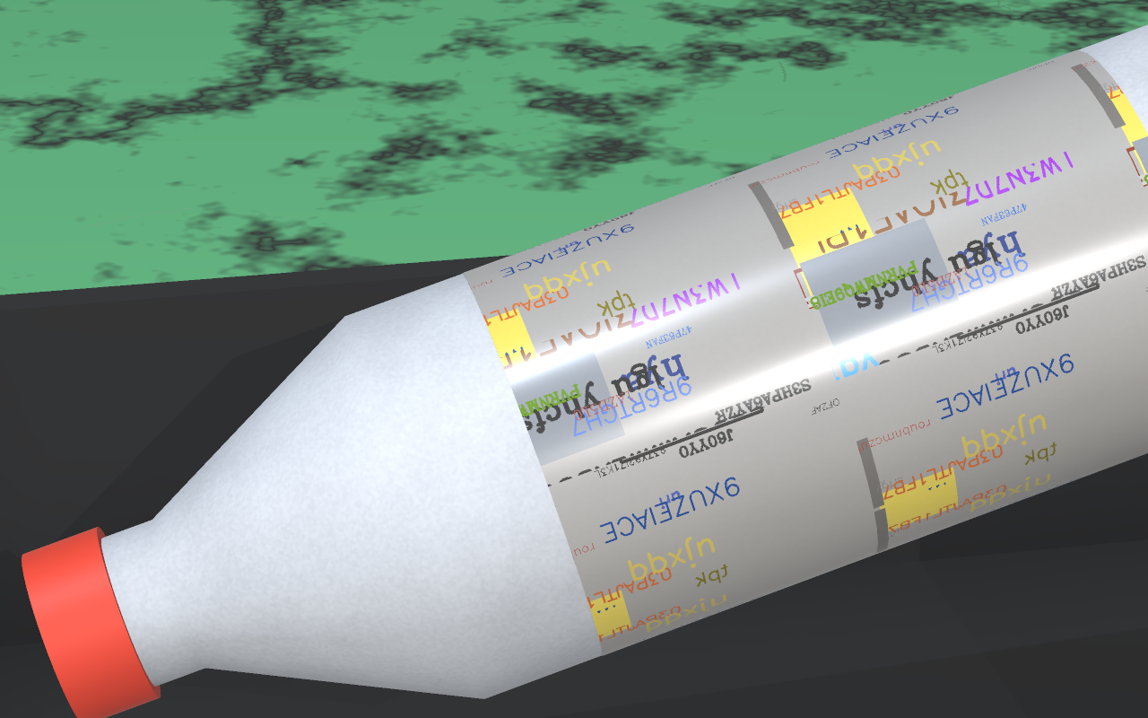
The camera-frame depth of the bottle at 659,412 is 0.51 m.
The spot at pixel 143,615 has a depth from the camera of 0.53 m.
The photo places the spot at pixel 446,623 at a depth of 0.52 m.
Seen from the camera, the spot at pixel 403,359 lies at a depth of 0.52 m.
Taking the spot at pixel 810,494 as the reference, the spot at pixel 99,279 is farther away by 0.34 m.
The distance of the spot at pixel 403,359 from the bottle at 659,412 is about 0.04 m.
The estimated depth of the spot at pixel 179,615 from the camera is 0.53 m.
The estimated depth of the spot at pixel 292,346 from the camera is 0.64 m.
